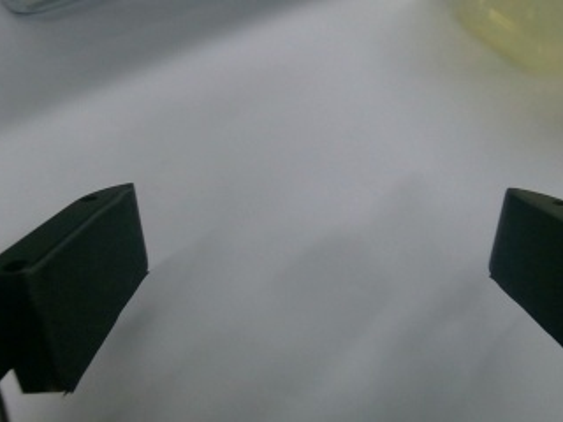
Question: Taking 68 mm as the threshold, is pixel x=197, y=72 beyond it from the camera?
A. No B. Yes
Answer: B. Yes

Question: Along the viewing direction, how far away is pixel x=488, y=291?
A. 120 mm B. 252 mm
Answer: A. 120 mm

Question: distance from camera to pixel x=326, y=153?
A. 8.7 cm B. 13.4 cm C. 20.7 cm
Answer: B. 13.4 cm

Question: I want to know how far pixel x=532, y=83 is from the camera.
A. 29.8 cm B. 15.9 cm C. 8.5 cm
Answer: B. 15.9 cm

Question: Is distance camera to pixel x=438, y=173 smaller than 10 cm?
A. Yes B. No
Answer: B. No

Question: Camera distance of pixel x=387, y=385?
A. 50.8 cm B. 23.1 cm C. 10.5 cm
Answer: C. 10.5 cm

